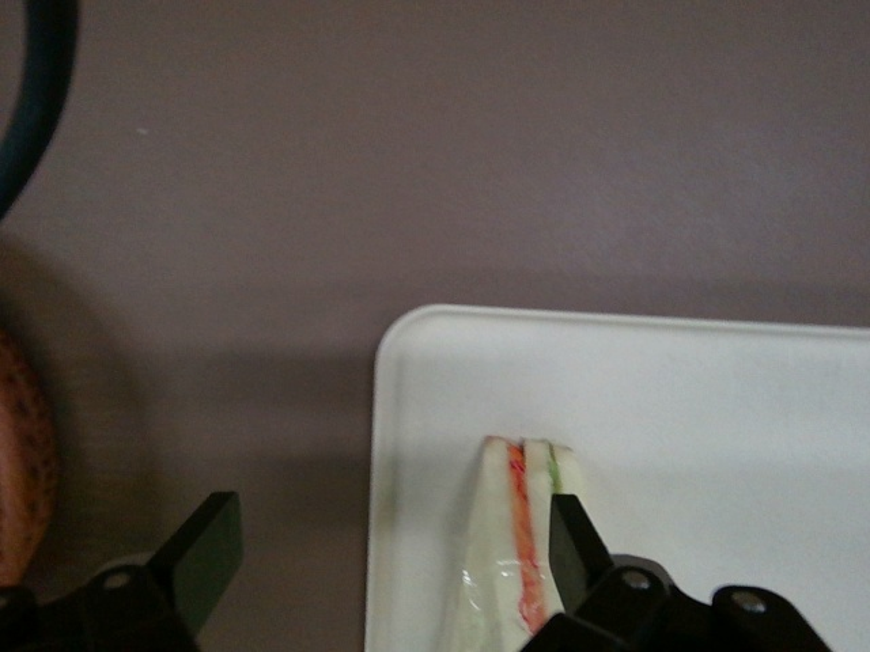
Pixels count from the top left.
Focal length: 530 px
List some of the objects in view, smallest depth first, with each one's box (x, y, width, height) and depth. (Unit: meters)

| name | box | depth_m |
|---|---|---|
| wrapped sandwich | [440, 436, 140, 216] | 0.223 |
| brown spotted round object | [0, 330, 58, 255] | 0.259 |
| white tray | [366, 306, 504, 346] | 0.270 |

